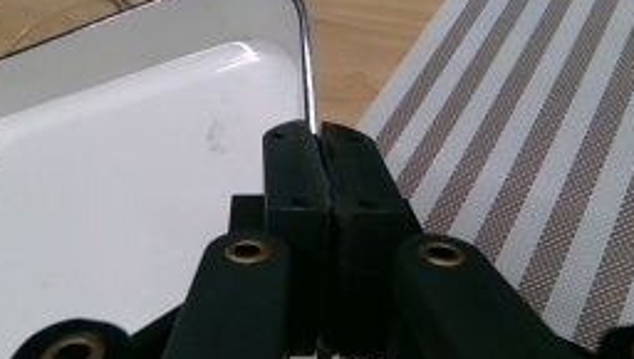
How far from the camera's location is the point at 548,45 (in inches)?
11.81

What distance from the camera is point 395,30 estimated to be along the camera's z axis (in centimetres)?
34.1

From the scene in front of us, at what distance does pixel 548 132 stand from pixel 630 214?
2.09 inches

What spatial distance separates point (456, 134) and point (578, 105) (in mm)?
58

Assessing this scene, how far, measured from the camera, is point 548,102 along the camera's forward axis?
0.274 m

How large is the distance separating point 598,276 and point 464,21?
17.7 centimetres

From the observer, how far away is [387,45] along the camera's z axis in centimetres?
33.3

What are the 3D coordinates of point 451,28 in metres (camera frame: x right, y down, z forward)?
(0.081, -0.092, 0.329)

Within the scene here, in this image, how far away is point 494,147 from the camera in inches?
10.43

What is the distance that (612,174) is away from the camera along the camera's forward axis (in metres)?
0.241

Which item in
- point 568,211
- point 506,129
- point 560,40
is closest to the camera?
point 568,211

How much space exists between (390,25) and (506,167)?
0.444 feet

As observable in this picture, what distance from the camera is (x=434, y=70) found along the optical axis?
1.012 ft

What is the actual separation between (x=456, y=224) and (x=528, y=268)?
0.111 feet

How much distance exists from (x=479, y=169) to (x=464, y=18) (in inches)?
4.71

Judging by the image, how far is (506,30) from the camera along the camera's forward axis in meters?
0.315

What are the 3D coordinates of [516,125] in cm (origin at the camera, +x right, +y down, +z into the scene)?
(9.6, -2.7, 27.0)

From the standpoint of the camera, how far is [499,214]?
242 millimetres

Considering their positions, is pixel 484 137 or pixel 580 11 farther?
pixel 580 11

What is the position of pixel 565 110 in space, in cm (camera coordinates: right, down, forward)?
(11.9, -3.4, 26.9)

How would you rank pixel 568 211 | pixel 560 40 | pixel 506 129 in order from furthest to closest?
1. pixel 560 40
2. pixel 506 129
3. pixel 568 211

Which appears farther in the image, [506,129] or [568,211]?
[506,129]
